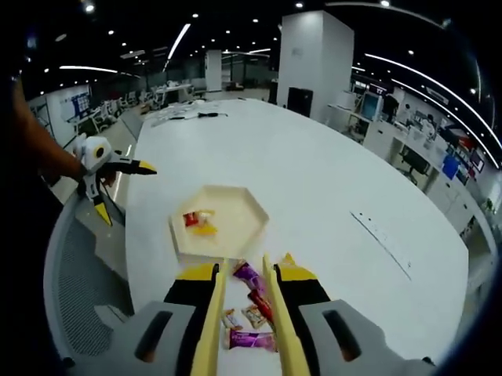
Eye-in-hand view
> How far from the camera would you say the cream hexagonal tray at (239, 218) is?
0.38 metres
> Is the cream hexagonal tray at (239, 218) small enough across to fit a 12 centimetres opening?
no
